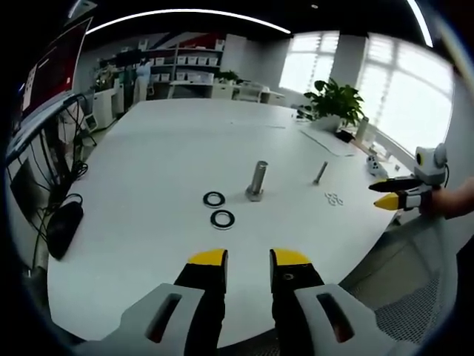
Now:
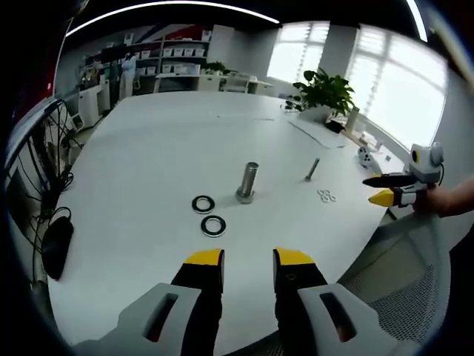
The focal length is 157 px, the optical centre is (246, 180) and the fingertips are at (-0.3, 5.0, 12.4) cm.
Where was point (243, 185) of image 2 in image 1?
[253, 183]
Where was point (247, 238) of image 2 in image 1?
[254, 233]
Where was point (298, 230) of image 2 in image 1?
[304, 229]
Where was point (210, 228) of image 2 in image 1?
[219, 221]
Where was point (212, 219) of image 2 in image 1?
[222, 213]
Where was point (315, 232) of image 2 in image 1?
[320, 233]
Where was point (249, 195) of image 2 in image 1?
[258, 193]
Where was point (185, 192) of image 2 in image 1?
[196, 189]
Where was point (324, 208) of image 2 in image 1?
[331, 211]
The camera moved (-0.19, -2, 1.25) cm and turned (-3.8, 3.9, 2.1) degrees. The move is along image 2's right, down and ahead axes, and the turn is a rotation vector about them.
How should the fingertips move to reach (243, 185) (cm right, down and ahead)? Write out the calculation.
Match in image 1: (253, 183)
Lens distortion: small
Corrected for the turn = (253, 183) rotated by (3.8, -3.9, -2.1) degrees = (242, 173)
Shift in y = 173 − 185 = -12 px
Pixels from centre = 173 − 180 = -7 px
Depth = (focal length × move down − pixels from centre × move ahead) ÷ shift = (157 × (-2) − (-7) × 1.25) ÷ (-12) = (-314 − (-8.75)) ÷ (-12) = -305.25 ÷ (-12) = 25.4 cm
Right of the camera = (x − centre x) × depth ÷ focal length = (243 − 246) × 25.4 ÷ 157 = -0.5 cm
Down from the camera = (y − centre y) × depth ÷ focal length = (185 − 180) × 25.4 ÷ 157 = 0.8 cm
Offset = (right, down, depth) − fingertips = (-0.5, 0.8, 25.4) − (-0.3, 5.0, 12.4) = (-0.2, -4.2, 13.0) cm
Between the fingers? no
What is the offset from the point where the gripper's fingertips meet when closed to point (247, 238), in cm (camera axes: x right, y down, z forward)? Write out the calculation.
Match in image 1: (254, 233)
Lens distortion: small
Corrected for the turn = (254, 233) rotated by (3.8, -3.9, -2.1) degrees = (245, 221)
Shift in y = 221 − 238 = -17 px
Pixels from centre = 221 − 180 = 41 px
Depth = (focal length × move down − pixels from centre × move ahead) ÷ shift = (157 × (-2) − 41 × 1.25) ÷ (-17) = (-314 − 51.25) ÷ (-17) = -365.25 ÷ (-17) = 21.5 cm
Right of the camera ≈ 0.2 cm
Down from the camera ≈ 8.3 cm
Offset = (right, down, depth) − fingertips = (0.2, 8.3, 21.5) − (-0.3, 5.0, 12.4) = (0.5, 3.3, 9.1) cm
Between the fingers? no
